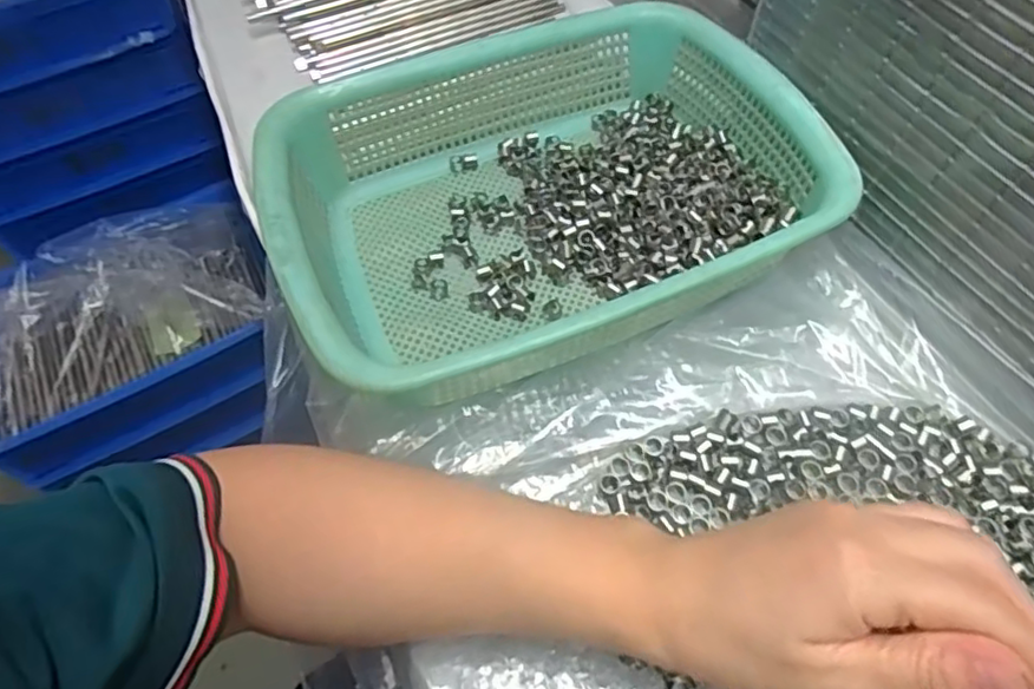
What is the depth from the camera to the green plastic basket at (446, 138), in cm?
40.8
